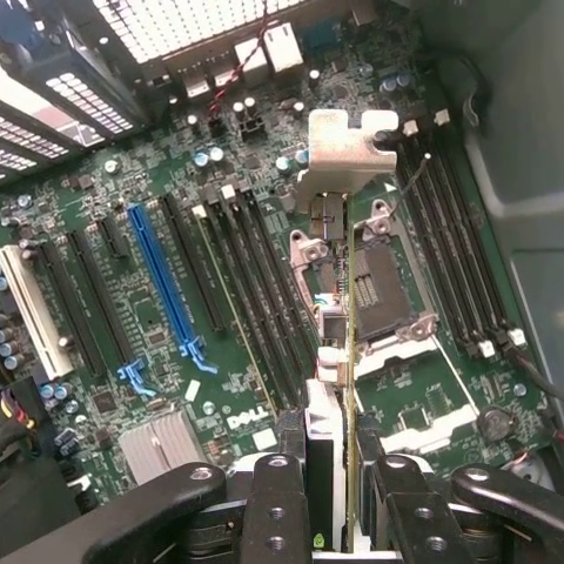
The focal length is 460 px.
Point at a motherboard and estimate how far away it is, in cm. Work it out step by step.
Location: (173, 275)
Endpoints: (42, 395), (484, 216)
Span in pixels = sqrt((484 - 42)^2 + (395 - 216)^2) = 477 px
Actual span ≈ 30.4 cm
Distance from the camera = focal length * actual span / span in pixels = 460 * 30.4 / 477 = 29.3 cm
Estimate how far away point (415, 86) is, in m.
0.291
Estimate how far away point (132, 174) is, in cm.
28.9
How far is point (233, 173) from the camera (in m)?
0.291
